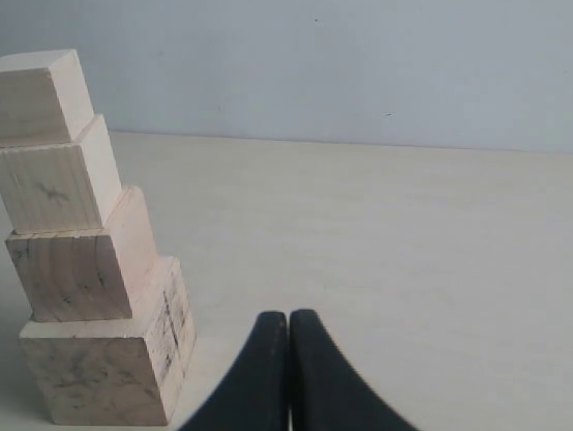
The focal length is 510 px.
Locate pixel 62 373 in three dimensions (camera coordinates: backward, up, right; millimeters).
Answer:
(-317, -97, -138)

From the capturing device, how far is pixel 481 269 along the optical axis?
1.469ft

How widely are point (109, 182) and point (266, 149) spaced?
425mm

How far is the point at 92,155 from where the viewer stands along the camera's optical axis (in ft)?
0.907

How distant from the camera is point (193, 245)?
519 millimetres

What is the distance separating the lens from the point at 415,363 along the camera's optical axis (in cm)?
36.5

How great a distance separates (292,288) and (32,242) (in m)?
0.225

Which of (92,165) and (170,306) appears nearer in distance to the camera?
(92,165)

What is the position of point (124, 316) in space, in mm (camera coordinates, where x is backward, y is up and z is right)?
(-306, -60, -97)

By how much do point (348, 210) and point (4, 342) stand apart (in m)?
0.342

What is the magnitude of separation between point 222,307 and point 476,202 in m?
0.293

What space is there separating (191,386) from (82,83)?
215mm

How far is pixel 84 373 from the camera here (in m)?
0.316

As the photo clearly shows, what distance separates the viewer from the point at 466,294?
422mm

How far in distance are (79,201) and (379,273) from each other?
0.892 feet

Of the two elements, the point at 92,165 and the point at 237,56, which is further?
the point at 237,56

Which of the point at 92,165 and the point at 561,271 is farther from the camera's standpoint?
the point at 561,271

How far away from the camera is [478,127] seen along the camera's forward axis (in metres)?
0.640

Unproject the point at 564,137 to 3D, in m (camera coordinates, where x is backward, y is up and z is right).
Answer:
(-0.615, 0.093, 0.330)

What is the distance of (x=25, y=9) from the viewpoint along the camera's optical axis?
0.756m

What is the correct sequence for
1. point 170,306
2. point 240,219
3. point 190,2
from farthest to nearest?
point 190,2, point 240,219, point 170,306

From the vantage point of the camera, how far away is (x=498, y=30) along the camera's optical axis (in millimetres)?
577

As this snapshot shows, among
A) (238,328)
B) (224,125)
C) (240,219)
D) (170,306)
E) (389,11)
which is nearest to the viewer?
(170,306)
